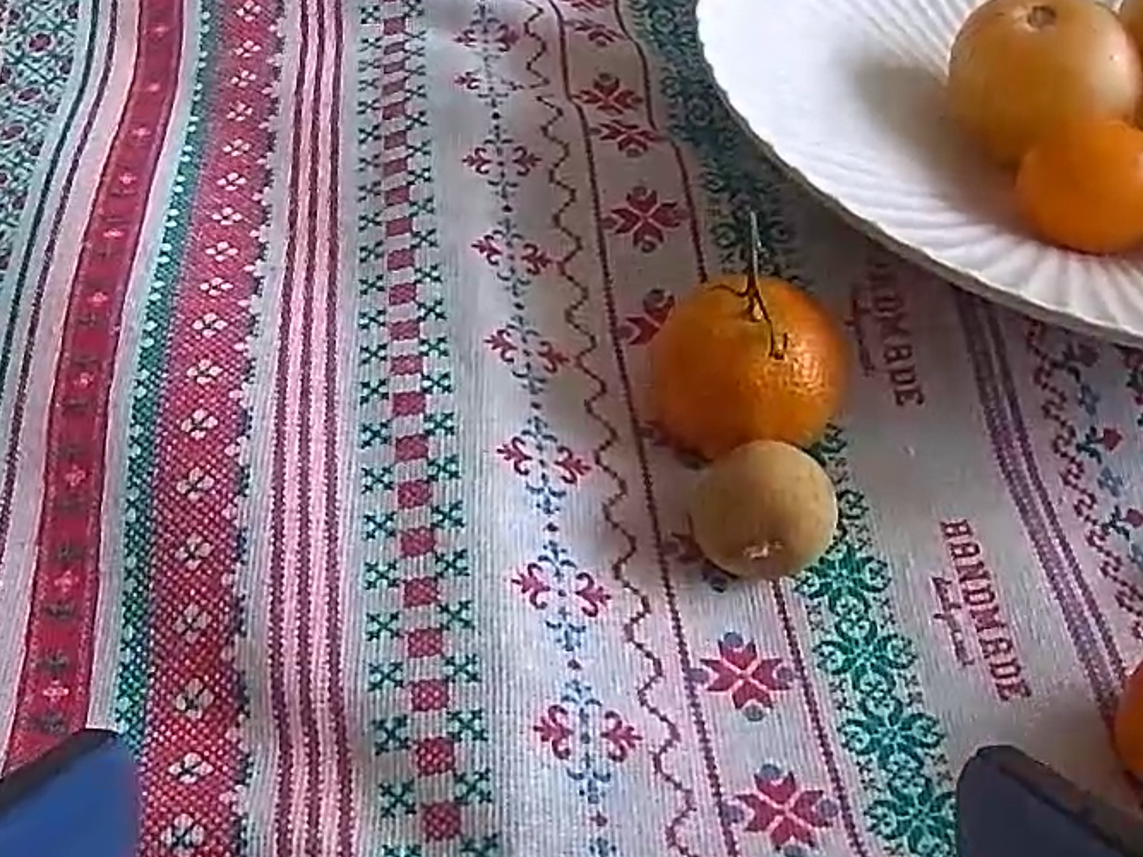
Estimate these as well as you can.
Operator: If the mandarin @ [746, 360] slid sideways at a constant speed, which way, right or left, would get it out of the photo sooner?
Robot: right
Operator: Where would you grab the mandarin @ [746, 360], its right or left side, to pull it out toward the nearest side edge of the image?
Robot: right
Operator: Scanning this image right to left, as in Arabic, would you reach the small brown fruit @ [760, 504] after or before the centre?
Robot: before
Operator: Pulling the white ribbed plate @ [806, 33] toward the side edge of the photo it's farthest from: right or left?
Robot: left
